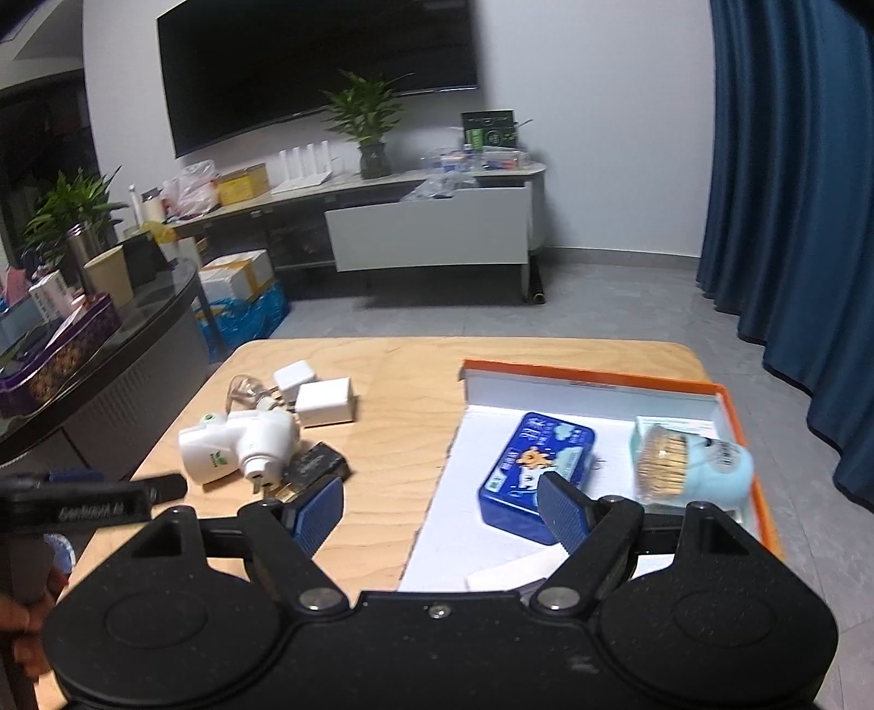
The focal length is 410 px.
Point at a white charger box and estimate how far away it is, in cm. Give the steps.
Pixel: (323, 403)
Endpoints: (295, 406), (353, 399)
Span in the image = √((353 - 295)² + (406 - 399)²) = 58 px
Real span ≈ 5.5 cm
Depth = focal length · real span / span in the image = 410 · 5.5 / 58 = 38.9 cm
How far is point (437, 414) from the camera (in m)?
0.369
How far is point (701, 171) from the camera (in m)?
1.211
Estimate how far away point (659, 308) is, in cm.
127.4
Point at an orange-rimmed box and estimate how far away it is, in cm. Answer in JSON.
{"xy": [456, 545], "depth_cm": 25.7}
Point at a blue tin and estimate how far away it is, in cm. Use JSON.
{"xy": [544, 444], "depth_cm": 27.6}
